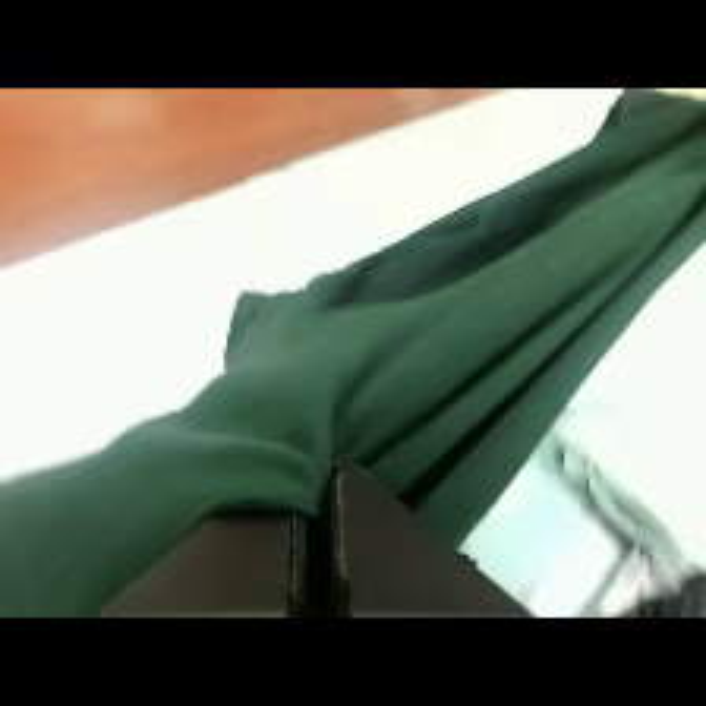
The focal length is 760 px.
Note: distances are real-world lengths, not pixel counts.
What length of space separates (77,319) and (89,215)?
14.6 centimetres

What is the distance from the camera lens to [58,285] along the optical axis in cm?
78.5

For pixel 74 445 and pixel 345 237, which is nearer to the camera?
pixel 74 445

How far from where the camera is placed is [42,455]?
2.195 feet

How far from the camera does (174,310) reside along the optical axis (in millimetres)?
820

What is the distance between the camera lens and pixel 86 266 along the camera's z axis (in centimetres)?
81.2

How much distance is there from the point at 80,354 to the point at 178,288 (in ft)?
0.465

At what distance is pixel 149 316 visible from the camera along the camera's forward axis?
0.806 meters

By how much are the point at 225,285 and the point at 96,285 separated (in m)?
0.144

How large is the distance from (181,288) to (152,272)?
0.036m

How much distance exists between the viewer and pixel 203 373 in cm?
78.3

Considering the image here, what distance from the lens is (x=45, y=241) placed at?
2.667ft

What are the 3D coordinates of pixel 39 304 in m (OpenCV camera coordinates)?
(-0.291, -0.062, 0.762)

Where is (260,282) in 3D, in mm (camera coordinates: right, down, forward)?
(-80, -97, 884)

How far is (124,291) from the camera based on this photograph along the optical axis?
811 mm

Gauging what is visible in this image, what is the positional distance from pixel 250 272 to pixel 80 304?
0.204 m

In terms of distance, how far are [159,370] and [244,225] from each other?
0.821 ft

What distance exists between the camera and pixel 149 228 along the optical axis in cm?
88.0

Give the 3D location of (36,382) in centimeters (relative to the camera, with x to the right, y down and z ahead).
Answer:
(-27.5, 1.7, 71.1)
